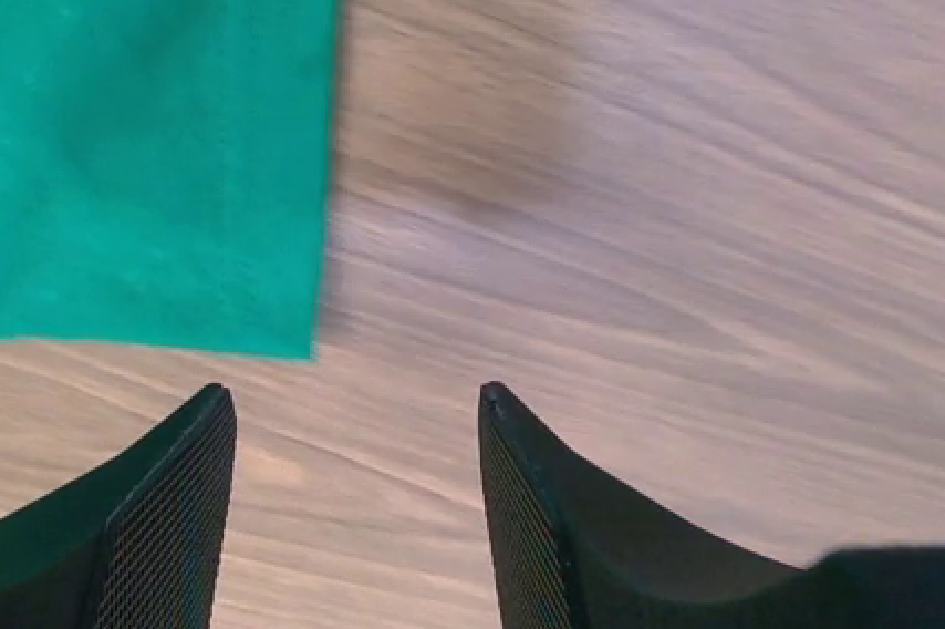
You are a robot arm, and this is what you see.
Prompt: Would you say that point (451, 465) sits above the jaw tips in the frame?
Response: No.

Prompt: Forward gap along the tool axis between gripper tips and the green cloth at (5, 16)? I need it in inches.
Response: Still 2.2 inches.

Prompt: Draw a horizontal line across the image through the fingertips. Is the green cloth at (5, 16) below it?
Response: No.

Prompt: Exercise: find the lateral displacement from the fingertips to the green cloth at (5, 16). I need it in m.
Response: Should be 0.062 metres to the left.

